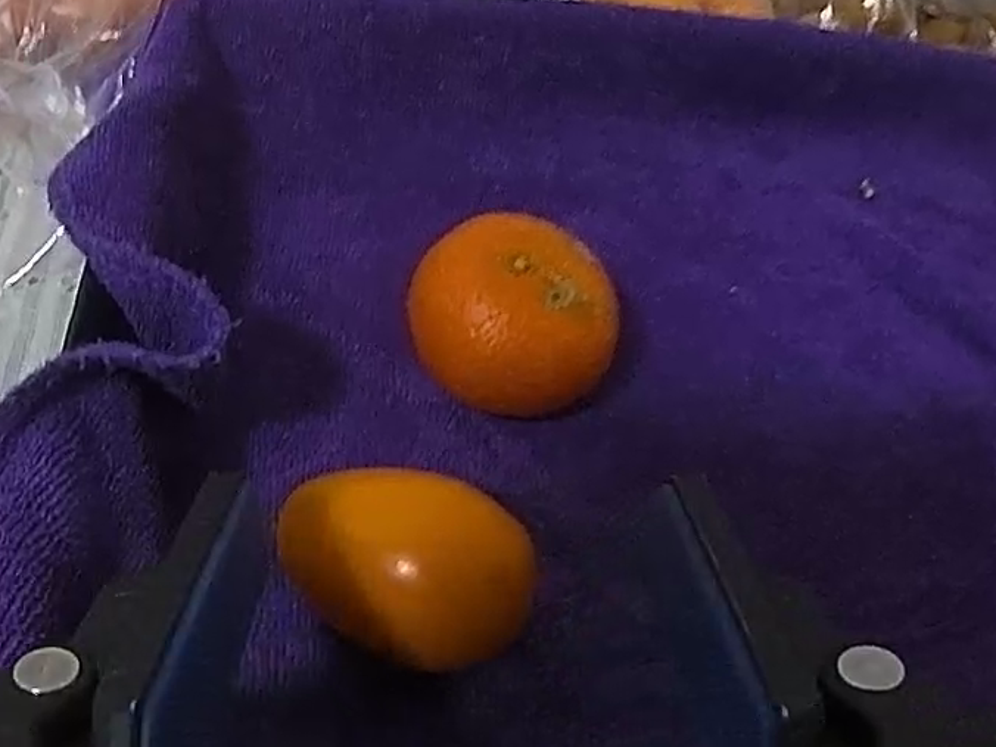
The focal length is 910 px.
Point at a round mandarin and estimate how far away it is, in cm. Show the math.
Position in the image: (513, 314)
Endpoints: (407, 316), (621, 316)
Apparent span = 621 - 407 = 214 px
True span ≈ 4.1 cm
Distance from the camera = focal length * true span / apparent span = 910 * 4.1 / 214 = 17.4 cm
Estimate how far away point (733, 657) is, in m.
0.077
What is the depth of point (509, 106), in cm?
24.5
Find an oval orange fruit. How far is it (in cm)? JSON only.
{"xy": [407, 569], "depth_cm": 12.7}
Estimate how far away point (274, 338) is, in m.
0.188
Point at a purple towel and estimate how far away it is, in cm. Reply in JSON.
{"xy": [842, 274], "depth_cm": 22.3}
